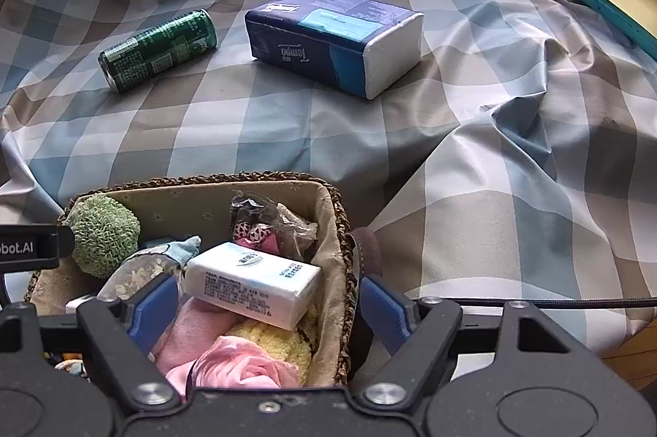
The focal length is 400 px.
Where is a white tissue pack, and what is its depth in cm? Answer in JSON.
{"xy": [254, 283], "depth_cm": 22.7}
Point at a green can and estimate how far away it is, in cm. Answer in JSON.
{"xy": [158, 49], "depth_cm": 43.0}
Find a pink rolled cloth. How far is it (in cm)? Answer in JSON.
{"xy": [232, 368], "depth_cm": 18.1}
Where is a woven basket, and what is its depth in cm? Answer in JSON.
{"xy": [208, 182], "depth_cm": 30.5}
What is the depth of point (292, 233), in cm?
27.4
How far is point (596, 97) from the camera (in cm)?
28.4
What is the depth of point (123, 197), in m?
0.318
